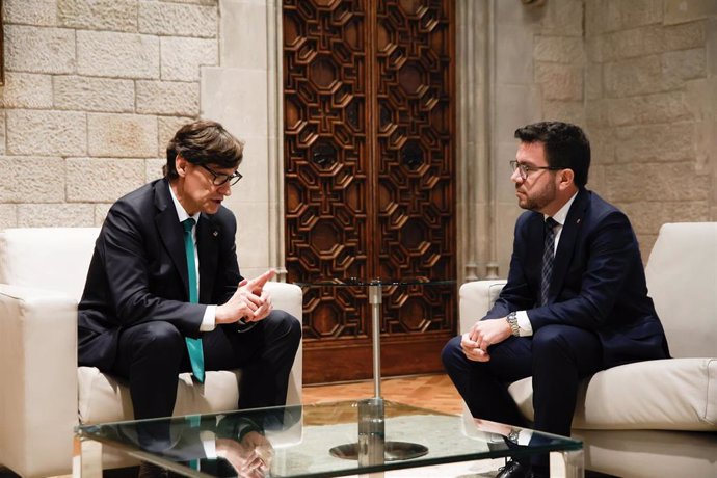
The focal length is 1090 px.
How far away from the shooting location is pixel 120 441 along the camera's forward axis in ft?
8.14

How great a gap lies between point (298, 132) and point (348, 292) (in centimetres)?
96

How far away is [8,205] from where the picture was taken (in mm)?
5195

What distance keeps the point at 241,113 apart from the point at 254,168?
30 centimetres

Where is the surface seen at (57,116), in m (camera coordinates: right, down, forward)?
(-1.46, -0.59, 5.30)

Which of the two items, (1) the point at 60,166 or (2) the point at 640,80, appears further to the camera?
(2) the point at 640,80

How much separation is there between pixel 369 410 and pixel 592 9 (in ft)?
14.6

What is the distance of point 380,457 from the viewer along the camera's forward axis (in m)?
2.46

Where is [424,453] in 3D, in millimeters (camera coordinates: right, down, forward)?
(148, 480, 2451)

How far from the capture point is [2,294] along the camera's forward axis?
11.3 ft

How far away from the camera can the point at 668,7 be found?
249 inches

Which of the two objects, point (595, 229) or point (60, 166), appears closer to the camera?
point (595, 229)

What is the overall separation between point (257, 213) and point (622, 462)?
3085mm

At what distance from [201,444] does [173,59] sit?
3409mm

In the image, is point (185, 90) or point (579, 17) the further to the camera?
point (579, 17)

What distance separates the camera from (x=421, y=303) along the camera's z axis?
6.54 m

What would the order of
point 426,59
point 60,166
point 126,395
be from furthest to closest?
point 426,59
point 60,166
point 126,395

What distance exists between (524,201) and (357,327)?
2.81 meters

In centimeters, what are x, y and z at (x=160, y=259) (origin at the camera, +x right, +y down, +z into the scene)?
(-65, 7, 357)

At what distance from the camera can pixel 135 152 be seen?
5.50m

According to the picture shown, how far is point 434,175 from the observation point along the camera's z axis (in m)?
6.52

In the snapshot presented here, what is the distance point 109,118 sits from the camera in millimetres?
5438

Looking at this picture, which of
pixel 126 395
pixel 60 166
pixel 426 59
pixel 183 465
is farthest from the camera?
pixel 426 59
